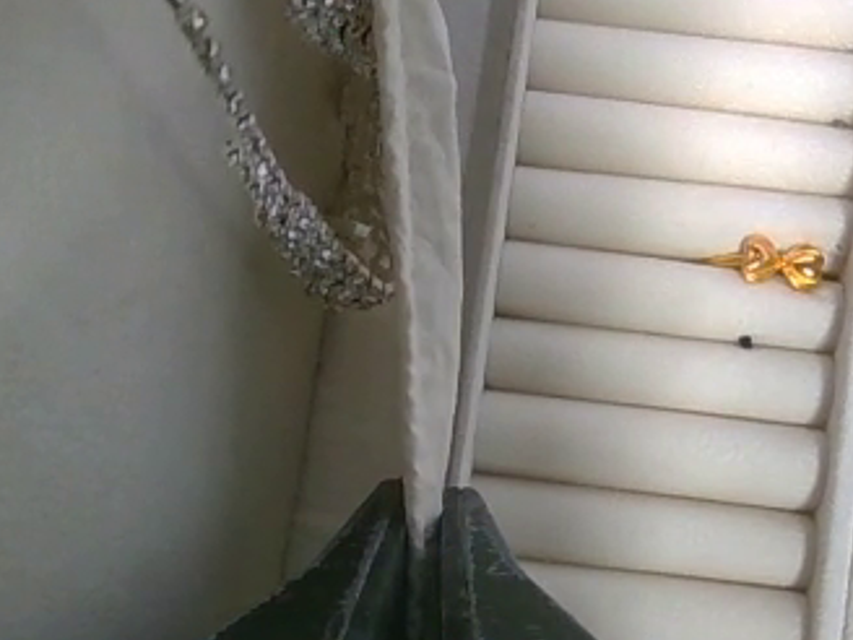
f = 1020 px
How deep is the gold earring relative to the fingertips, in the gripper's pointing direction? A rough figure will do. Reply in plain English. Around 2 in to go.
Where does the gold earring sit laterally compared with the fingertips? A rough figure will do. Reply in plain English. 2 in right to line up with the gold earring.
